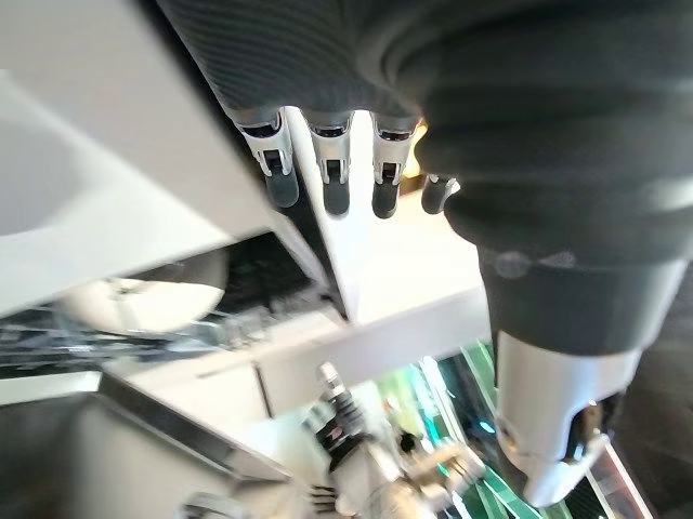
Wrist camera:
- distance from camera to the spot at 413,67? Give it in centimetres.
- ~5.6cm
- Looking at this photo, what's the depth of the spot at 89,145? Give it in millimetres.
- ~112mm
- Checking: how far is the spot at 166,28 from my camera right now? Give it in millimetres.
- ~87mm
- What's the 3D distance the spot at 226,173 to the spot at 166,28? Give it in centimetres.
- ~6.0cm
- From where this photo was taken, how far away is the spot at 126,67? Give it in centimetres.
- ~9.3cm
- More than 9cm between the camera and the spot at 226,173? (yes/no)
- Yes
